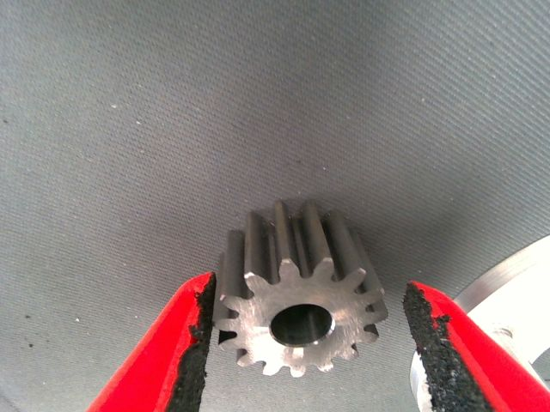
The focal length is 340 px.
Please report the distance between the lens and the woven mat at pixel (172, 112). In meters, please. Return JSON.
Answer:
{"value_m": 0.075}
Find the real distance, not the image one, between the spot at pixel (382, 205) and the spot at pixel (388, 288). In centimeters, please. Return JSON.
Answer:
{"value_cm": 3.3}
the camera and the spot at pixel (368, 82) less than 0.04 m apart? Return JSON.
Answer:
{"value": false}
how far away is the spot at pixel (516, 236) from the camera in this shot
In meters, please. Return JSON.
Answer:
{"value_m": 0.103}
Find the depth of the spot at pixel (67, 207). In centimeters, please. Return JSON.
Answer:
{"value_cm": 8.5}
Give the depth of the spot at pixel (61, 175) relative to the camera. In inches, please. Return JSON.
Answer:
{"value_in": 3.2}
